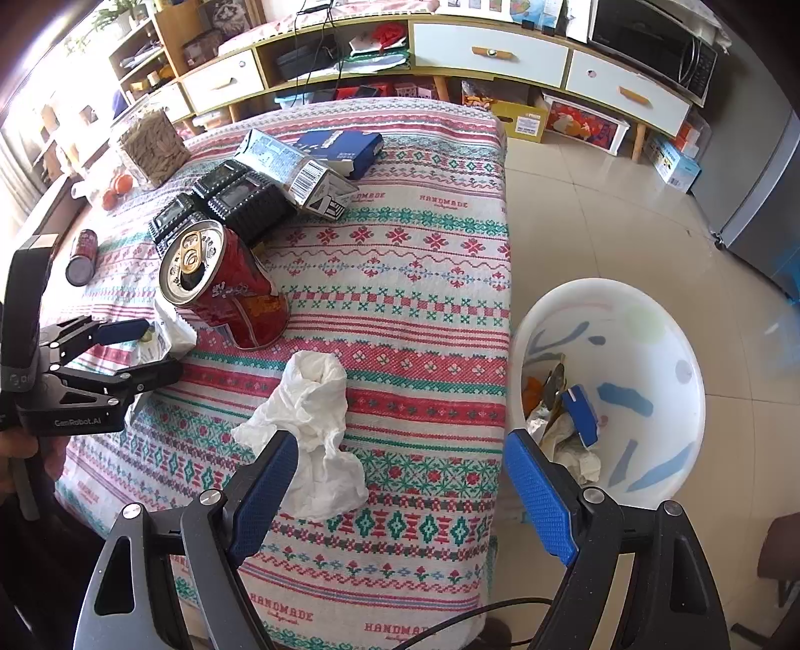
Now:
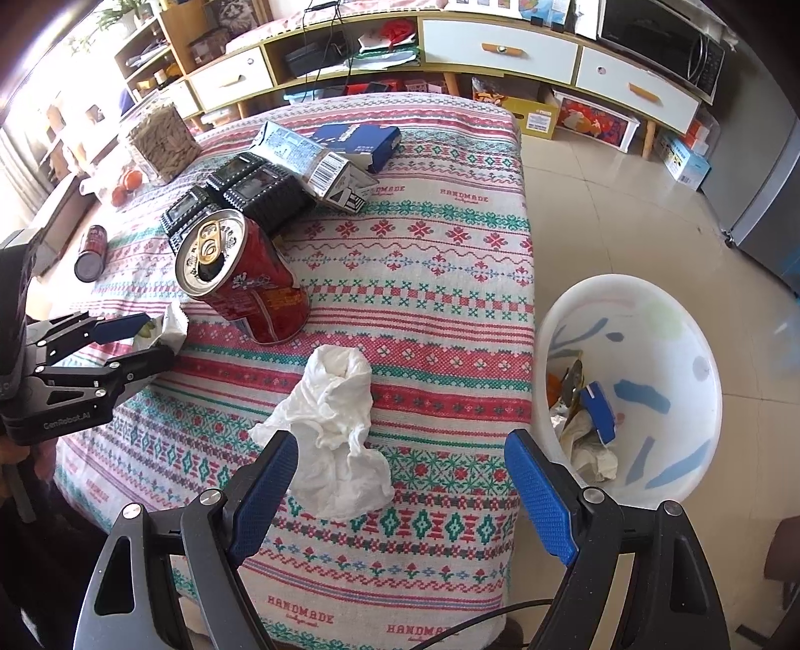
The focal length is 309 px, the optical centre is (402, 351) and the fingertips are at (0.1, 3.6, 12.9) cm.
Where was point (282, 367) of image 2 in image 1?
[262, 372]
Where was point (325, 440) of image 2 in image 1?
[301, 443]
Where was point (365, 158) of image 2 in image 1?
[346, 165]
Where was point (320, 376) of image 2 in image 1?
[297, 381]
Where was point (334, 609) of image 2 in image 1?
[312, 607]
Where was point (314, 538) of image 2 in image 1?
[292, 537]
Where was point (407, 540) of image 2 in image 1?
[382, 541]
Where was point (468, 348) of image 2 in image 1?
[442, 353]
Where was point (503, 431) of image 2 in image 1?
[476, 435]
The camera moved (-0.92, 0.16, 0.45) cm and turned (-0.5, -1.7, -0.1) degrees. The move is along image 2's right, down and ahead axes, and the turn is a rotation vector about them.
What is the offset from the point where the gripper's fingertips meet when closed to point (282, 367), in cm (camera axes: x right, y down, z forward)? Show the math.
Match in image 1: (262, 372)
Lens distortion: small
Corrected for the turn = (262, 372) rotated by (0.5, 1.7, 0.1) degrees = (273, 369)
Disparity in x = 273 − 282 = -9 px, too small to triangulate
Depth by eye ≈ 18.1 cm
Right of the camera ≈ -7.4 cm
Down from the camera ≈ 1.0 cm
From the fingertips = (right, down, depth) − fingertips = (-7.4, 1.0, 18.1) − (0.1, 3.6, 12.9) = (-7.5, -2.6, 5.2) cm
If I closed now, would that point be between the fingertips? no
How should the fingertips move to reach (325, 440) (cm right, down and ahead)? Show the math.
Match in image 1: (301, 443)
Lens distortion: too large to triangulate
Depth by eye ≈ 14.1 cm
Right of the camera ≈ -3.7 cm
Down from the camera ≈ 4.3 cm
From the fingertips = (right, down, depth) − fingertips = (-3.7, 4.3, 14.1) − (0.1, 3.6, 12.9) = (-3.8, 0.7, 1.2) cm
If I closed now, would that point be between the fingertips? maybe
